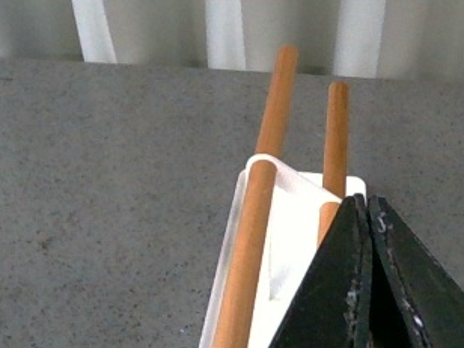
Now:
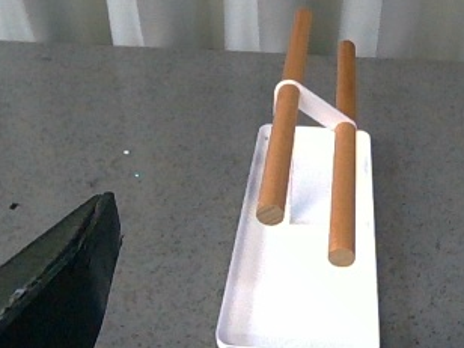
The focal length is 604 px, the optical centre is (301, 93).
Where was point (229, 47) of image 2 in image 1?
[212, 65]
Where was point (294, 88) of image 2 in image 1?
[270, 165]
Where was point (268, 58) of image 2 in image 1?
[255, 78]
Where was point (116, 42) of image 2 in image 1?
[87, 58]
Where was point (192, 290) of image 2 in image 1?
out of view
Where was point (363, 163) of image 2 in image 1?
hidden
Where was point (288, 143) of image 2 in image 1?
[256, 254]
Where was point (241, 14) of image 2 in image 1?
[225, 29]
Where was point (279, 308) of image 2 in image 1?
out of view
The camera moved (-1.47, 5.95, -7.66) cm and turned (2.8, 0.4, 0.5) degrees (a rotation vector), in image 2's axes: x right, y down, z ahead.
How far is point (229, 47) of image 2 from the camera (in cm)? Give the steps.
In image 1: (212, 65)
Lens distortion: small
Without the rotation = (212, 65) rotated by (-2.8, -0.4, -0.5) degrees = (208, 95)
Disparity in y = 95 - 47 = 48 px
Pixels from centre = 95 - 93 = 2 px
Depth = (focal length * move down - pixels from centre * move ahead) / disparity = (604 * 5.95 - 2 * (-7.66)) / 48 = (3593.8 - (-15.32)) / 48 = 3609.12 / 48 = 75.2 cm
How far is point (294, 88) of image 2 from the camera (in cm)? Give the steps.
In image 1: (270, 165)
Lens distortion: small
Without the rotation = (270, 165) rotated by (-2.8, -0.4, -0.5) degrees = (266, 195)
Disparity in y = 195 - 88 = 107 px
Pixels from centre = 195 - 93 = 102 px
Depth = (focal length * move down - pixels from centre * move ahead) / disparity = (604 * 5.95 - 102 * (-7.66)) / 107 = (3593.8 - (-781.32)) / 107 = 4375.12 / 107 = 40.9 cm
